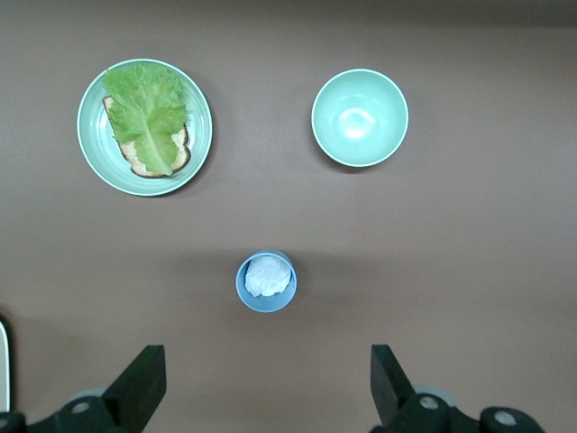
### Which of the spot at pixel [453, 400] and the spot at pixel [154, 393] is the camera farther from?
The spot at pixel [453, 400]

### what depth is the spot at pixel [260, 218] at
55.0 centimeters

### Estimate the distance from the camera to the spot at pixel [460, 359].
57.2 centimeters

